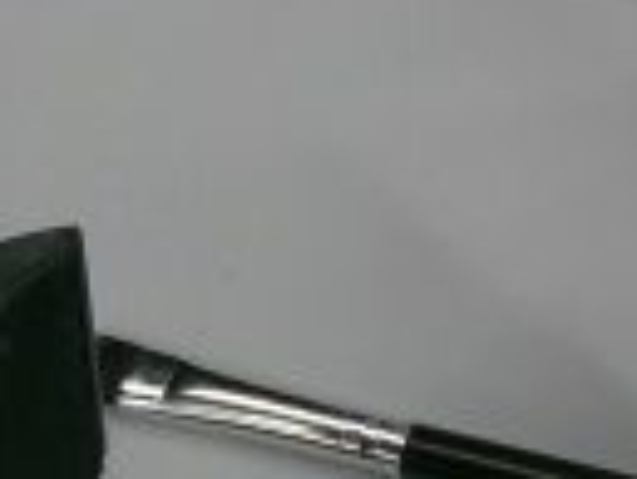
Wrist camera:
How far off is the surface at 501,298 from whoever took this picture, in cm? Approximately 15.7 cm.
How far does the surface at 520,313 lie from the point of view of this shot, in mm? Around 156 mm.
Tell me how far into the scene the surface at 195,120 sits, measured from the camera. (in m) About 0.177 m.
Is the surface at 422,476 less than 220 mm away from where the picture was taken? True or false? true
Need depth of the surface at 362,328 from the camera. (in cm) That's 15.8 cm.
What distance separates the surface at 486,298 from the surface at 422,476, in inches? About 1.1 in apart.
